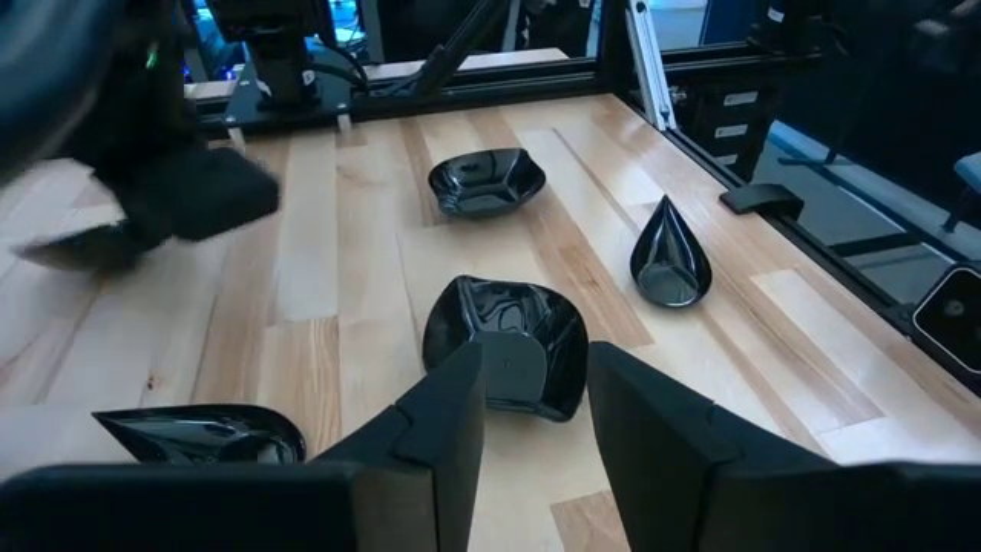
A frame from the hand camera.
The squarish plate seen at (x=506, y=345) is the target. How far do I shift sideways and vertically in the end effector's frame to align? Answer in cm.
0.4 cm to the left; 6.5 cm down

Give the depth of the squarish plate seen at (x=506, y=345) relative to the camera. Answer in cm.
25.9 cm

